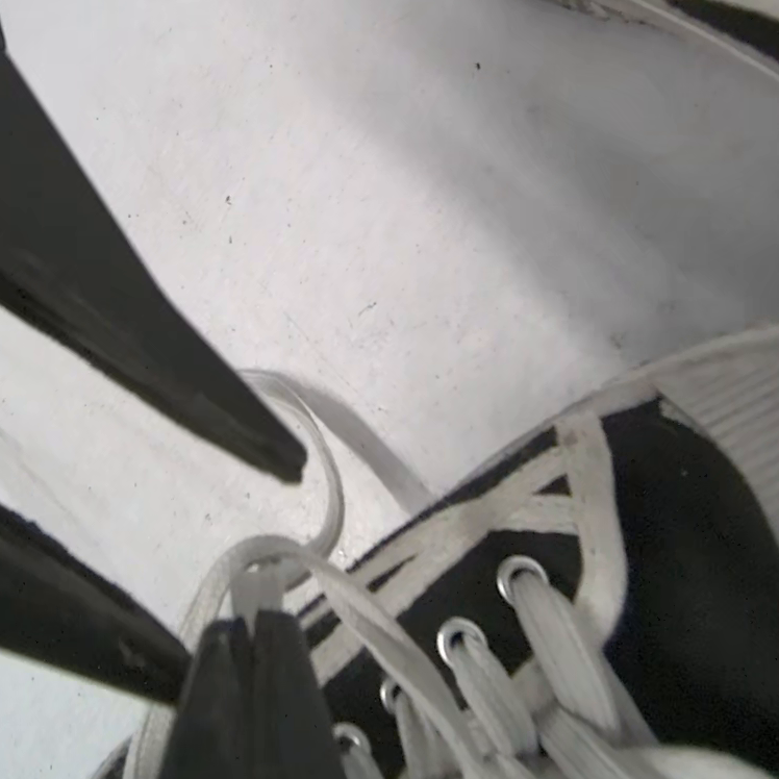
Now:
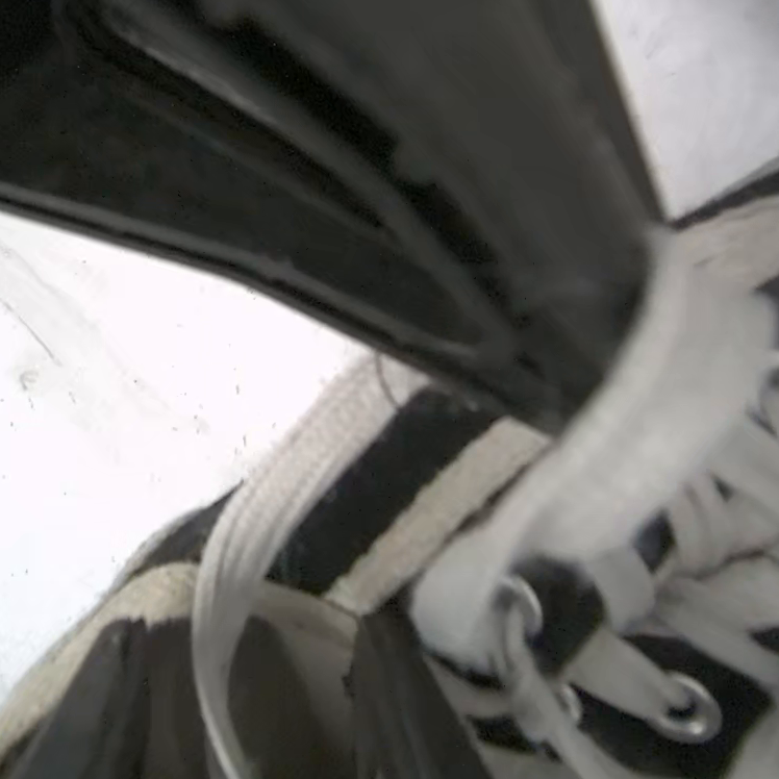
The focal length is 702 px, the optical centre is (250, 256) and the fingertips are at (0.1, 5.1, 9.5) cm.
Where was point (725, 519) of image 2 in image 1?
[437, 746]
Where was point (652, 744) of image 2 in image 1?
out of view
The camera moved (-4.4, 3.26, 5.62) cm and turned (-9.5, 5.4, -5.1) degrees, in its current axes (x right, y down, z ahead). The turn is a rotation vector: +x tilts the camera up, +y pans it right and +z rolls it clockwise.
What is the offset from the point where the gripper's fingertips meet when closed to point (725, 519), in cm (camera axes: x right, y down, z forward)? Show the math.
Same point in image 1: (437, 746)
Lens distortion: small
Corrected for the turn = (437, 746) rotated by (9.5, -5.4, 5.1) degrees = (319, 593)
Parallax in x = 319 - 725 = -406 px
Pixels from centre = 319 - 250 = 69 px
Depth = (focal length × move right - pixels from centre × move ahead) / parallax = (702 × (-4.4) - 69 × 5.62) / (-406) = (-3088.8 - 387.78) / (-406) = -3476.58 / (-406) = 8.6 cm
Right of the camera ≈ 5.8 cm
Down from the camera ≈ 3.0 cm
Offset = (right, down, depth) - fingertips = (5.8, 3.0, 8.6) - (0.1, 5.1, 9.5) = (5.7, -2.1, -0.9) cm
Between the fingers? no
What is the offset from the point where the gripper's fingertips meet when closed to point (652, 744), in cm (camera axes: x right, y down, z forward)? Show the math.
Same point in image 1: out of view, so can't triangulate
Estimated depth ≈ 8.6 cm
Right of the camera ≈ 5.0 cm
Down from the camera ≈ 5.6 cm
Offset = (right, down, depth) - fingertips = (5.0, 5.6, 8.6) - (0.1, 5.1, 9.5) = (4.9, 0.5, -0.9) cm
Between the fingers? maybe
